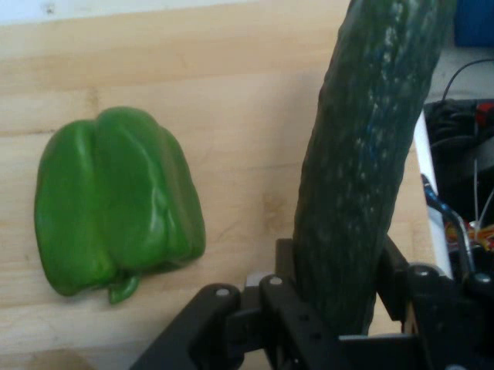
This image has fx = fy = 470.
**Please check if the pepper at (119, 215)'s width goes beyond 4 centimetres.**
yes

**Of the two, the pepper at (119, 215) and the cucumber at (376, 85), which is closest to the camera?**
cucumber

